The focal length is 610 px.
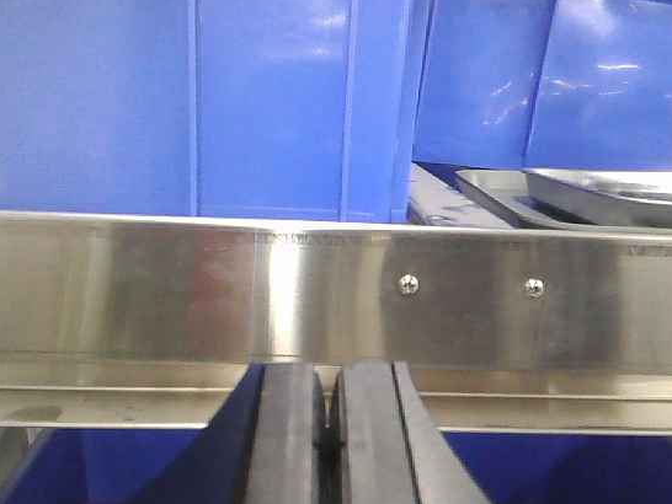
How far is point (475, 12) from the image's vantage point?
51.9 cm

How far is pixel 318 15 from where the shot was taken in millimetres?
267

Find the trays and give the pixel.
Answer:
(603, 196)

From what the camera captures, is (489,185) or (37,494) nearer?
(489,185)

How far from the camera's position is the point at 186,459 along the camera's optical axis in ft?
0.273

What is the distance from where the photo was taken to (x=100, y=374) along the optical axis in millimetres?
265

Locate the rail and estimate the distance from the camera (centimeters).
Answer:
(124, 289), 25.7 centimeters

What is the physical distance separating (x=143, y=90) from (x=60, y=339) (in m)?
0.115

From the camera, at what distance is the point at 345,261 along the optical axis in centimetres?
26.6

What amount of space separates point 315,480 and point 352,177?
22.2 cm

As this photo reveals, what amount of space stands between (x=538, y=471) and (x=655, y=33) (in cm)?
63.5

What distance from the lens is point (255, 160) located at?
11.27 inches

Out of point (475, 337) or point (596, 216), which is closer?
point (475, 337)

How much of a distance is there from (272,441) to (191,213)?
0.708 ft

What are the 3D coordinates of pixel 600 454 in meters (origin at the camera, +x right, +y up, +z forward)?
(0.379, -0.290, 0.906)

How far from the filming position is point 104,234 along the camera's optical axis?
0.824 ft

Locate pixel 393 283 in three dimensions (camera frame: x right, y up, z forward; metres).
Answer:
(0.025, -0.014, 0.269)

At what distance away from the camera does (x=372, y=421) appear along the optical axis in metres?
0.094
